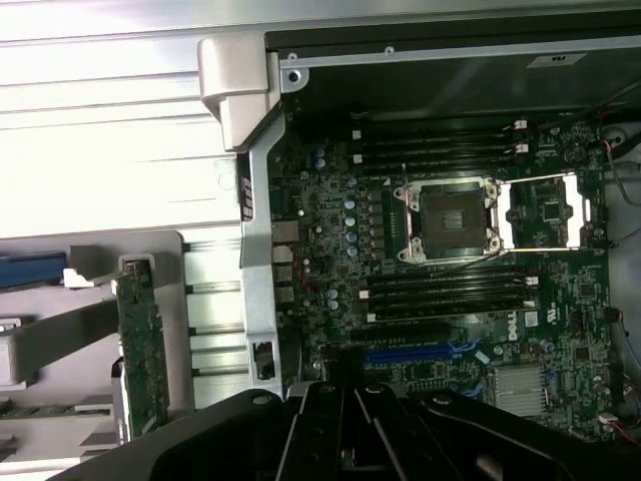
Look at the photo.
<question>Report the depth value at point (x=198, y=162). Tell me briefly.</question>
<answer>36.5 centimetres from the camera.</answer>
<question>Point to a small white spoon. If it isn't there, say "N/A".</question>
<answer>N/A</answer>
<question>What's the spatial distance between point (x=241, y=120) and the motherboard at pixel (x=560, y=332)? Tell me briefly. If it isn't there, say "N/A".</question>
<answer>roughly 33.4 centimetres</answer>
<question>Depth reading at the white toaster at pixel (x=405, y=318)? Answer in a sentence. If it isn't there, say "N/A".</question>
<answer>N/A</answer>
